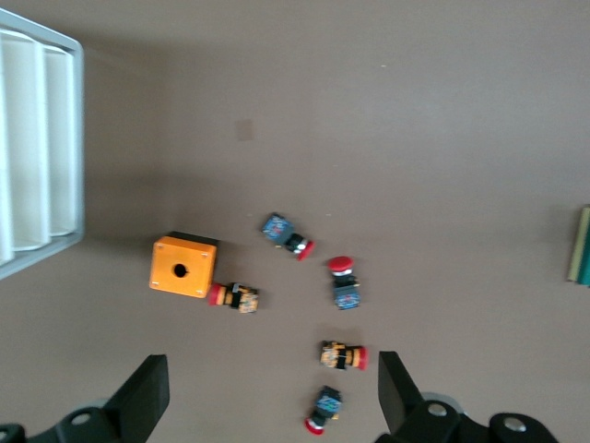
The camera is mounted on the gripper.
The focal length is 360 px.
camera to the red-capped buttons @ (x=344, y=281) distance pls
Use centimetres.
The camera is 55.6 cm from the red-capped buttons @ (x=344, y=281).
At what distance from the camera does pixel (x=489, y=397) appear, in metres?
0.633 m or so.
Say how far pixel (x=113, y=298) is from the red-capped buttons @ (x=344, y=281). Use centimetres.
roughly 37.6 cm
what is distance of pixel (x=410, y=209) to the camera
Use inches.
21.6 in, roughly.
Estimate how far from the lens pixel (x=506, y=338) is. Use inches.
The depth is 23.8 in.
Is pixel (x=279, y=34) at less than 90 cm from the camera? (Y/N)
Y
